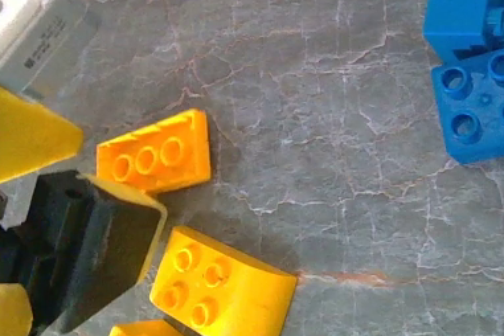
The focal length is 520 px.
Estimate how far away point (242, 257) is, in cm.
21.0
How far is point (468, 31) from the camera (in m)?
0.164
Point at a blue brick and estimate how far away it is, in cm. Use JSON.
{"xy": [491, 113], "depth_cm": 16.6}
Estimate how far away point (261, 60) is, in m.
0.243
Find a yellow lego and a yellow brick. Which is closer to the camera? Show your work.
Yellow lego: at (224, 293), depth ≈ 19.8 cm
Yellow brick: at (166, 156), depth ≈ 23.7 cm
Depths: 19.8 < 23.7
Closer: yellow lego
